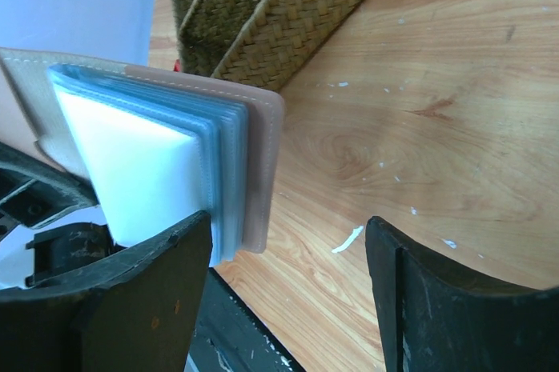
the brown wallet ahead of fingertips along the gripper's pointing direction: 2.7 cm
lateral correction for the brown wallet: left
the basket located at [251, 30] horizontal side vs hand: left
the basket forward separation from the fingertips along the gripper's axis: 13.2 cm
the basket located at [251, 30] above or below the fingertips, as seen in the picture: above
